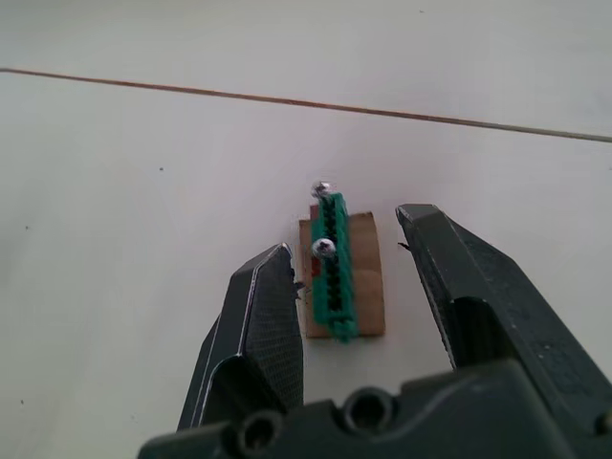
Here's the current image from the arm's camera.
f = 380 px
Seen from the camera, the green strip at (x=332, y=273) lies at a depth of 103mm.
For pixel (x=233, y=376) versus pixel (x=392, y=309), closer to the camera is pixel (x=233, y=376).
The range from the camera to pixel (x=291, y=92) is 145mm.
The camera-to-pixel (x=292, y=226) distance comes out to 123mm.
